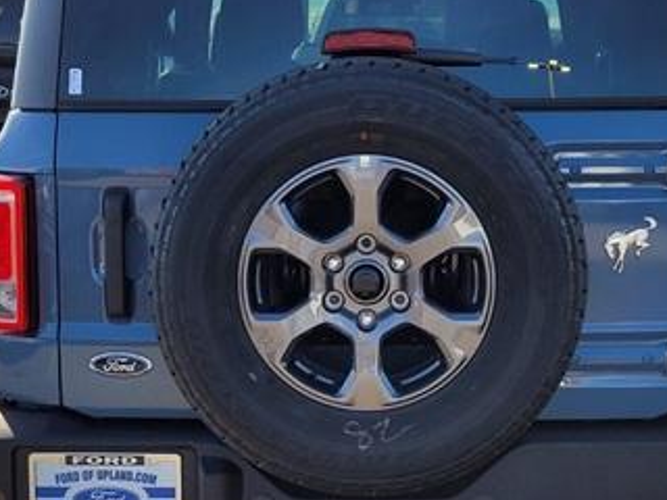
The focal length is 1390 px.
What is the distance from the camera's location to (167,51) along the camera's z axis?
3169 mm

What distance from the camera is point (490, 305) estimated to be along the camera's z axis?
2.72 meters

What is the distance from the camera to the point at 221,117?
2775 millimetres

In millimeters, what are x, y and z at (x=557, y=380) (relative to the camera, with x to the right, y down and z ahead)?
(444, 258, 2746)

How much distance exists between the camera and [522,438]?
292 cm

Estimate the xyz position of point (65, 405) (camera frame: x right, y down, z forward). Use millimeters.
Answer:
(-596, 345, 3107)

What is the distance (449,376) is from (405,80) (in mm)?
591

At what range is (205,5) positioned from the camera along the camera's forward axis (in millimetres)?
3181

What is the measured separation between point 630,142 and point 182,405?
113 cm

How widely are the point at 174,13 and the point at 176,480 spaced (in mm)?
1059

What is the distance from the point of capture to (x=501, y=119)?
8.96 ft

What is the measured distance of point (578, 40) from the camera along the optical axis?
3126mm

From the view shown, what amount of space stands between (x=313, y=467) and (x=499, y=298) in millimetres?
496

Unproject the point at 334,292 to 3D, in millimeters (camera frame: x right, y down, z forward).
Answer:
(2, 83, 2717)

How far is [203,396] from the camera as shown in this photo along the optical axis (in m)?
2.76

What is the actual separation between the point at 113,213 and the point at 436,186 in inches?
29.1

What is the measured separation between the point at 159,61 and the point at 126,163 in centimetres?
28

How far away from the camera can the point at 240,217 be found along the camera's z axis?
8.93 feet
